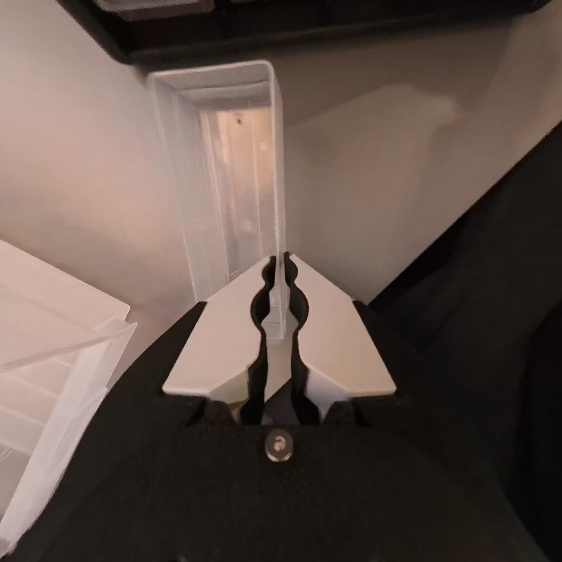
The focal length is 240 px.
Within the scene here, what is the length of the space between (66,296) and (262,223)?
6.61 inches

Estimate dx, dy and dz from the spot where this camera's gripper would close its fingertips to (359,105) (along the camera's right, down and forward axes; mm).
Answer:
(54, -106, 12)

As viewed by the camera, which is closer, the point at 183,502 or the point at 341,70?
the point at 183,502

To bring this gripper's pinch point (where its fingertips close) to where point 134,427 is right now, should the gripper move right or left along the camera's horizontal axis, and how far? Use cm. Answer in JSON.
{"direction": "left", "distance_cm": 3.5}

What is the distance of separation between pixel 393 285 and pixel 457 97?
0.14m

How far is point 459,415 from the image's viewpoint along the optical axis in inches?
2.27

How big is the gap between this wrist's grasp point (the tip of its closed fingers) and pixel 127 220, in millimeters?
122

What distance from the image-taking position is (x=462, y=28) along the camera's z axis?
15.4cm

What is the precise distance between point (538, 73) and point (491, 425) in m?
0.27

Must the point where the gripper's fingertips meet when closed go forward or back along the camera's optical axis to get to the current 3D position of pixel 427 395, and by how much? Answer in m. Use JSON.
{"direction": "back", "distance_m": 0.090}

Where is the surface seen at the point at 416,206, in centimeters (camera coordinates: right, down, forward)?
(10.3, -5.7, 17.9)

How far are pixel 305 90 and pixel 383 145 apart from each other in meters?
0.07

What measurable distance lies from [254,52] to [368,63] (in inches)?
2.99

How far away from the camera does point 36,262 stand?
0.18 metres

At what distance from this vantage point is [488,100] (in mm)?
164

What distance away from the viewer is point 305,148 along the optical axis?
16.9 cm

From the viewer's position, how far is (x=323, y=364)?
70 mm

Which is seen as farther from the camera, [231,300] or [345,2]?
[345,2]

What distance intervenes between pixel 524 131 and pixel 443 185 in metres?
0.06

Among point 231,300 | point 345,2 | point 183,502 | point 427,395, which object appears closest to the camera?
point 183,502

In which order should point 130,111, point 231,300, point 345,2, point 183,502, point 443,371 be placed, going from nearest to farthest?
point 183,502 → point 231,300 → point 345,2 → point 130,111 → point 443,371

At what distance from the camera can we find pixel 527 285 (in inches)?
7.81

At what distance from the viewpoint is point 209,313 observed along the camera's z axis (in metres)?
0.09

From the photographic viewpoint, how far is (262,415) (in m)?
0.22

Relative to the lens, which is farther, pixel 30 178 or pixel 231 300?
pixel 30 178

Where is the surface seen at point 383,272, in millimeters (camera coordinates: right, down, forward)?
(83, -7, 190)

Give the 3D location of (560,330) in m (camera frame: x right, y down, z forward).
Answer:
(0.232, 0.041, 0.196)
